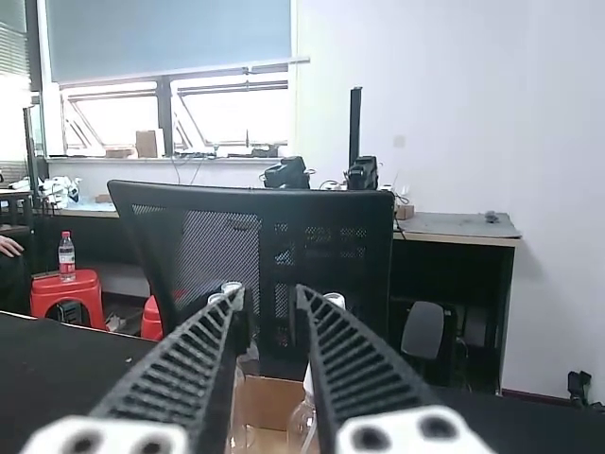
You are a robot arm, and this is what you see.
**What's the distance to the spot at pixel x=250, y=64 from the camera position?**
The camera is 214.5 centimetres from the spot at pixel x=250, y=64.

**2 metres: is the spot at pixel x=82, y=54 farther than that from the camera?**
yes

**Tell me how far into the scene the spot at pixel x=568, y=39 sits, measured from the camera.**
Its depth is about 150.7 centimetres.

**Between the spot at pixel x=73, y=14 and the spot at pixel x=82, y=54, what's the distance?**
22.8 centimetres or so.

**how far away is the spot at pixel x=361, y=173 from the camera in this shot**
Roughly 140.1 centimetres.

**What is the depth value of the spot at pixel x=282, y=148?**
217.3 centimetres, roughly.

